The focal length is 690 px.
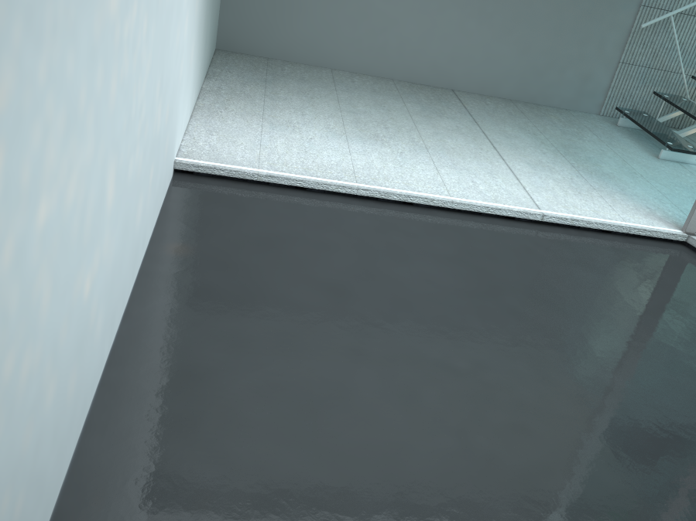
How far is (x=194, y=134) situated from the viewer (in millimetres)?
3219

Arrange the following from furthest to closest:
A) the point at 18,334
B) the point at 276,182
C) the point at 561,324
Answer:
1. the point at 276,182
2. the point at 561,324
3. the point at 18,334

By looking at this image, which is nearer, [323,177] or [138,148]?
[138,148]

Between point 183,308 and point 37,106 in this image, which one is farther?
point 183,308

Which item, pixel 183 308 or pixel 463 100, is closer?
pixel 183 308

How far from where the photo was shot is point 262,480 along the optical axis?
162 centimetres

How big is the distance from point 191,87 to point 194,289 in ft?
4.61

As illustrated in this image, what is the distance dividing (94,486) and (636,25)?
468 cm

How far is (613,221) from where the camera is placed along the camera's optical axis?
328cm

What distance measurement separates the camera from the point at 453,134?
399cm

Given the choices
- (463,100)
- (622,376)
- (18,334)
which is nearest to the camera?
(18,334)

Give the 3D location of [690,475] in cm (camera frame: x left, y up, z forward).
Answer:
(-95, -59, 192)

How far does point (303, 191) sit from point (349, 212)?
246 millimetres

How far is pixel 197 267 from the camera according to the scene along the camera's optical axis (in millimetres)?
2349

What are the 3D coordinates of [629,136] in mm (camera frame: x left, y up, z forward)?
(-1957, 863, 4727)

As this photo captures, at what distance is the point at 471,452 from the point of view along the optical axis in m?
1.83

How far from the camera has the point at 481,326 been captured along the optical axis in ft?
7.77

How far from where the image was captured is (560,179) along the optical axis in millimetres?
3664

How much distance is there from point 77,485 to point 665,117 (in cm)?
471

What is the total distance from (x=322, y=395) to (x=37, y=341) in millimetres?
920

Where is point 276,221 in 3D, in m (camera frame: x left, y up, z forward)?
(0.29, 0.16, 2.75)

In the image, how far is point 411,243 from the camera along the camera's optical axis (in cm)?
281

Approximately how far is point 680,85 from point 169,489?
485 cm
